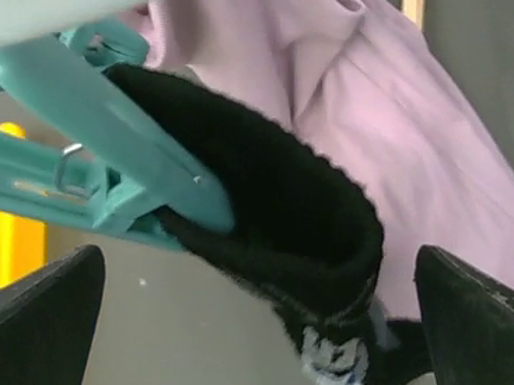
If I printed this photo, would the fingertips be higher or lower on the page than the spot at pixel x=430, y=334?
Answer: higher
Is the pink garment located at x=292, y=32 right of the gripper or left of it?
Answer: right
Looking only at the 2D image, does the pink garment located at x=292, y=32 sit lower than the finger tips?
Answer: no
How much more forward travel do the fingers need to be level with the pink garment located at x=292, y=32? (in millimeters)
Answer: 277
